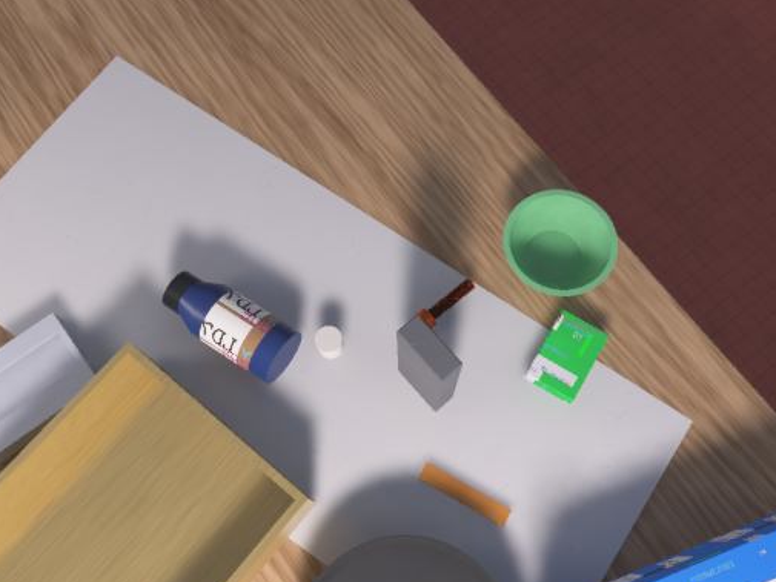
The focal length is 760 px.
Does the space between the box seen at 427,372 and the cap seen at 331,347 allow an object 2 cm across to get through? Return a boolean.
true
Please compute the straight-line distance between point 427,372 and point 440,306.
around 11 cm
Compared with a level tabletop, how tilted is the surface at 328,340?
around 1°
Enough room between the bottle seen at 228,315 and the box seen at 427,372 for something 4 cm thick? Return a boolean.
true
